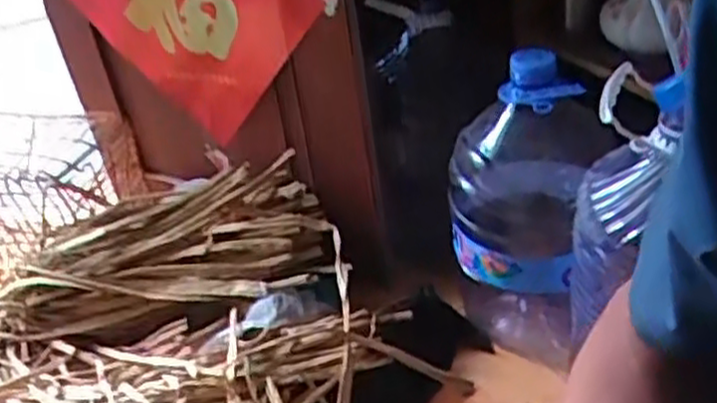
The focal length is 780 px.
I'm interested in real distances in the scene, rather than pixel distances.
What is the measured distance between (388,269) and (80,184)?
21.46 inches

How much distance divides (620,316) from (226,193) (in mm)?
886

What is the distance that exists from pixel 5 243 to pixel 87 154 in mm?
245

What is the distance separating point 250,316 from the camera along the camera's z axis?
1161 mm

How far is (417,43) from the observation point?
3.749ft

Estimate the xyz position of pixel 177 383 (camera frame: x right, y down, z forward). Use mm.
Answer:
(-250, 252, 1077)

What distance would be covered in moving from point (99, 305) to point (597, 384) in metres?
0.98

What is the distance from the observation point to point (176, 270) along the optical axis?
1.23 meters

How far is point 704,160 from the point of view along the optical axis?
1.044 feet

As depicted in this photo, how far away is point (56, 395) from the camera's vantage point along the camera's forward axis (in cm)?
112.6

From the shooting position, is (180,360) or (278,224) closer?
(180,360)

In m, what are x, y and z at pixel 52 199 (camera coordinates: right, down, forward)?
(-0.505, -0.003, 1.282)

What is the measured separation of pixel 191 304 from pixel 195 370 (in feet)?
0.46

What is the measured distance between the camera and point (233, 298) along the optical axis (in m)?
1.19

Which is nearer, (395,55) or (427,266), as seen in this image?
(395,55)

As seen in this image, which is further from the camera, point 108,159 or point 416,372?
point 108,159

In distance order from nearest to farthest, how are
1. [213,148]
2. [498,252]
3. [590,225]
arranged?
[590,225]
[498,252]
[213,148]

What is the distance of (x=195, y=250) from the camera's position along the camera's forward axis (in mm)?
1225

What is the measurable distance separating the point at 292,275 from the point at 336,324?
152mm

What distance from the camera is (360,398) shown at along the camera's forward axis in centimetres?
107.0

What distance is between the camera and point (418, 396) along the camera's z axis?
3.606 feet

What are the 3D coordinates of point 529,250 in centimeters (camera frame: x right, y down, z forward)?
(22.9, 6.5, 104.7)

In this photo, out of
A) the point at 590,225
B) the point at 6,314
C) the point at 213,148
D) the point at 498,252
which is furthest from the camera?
the point at 213,148
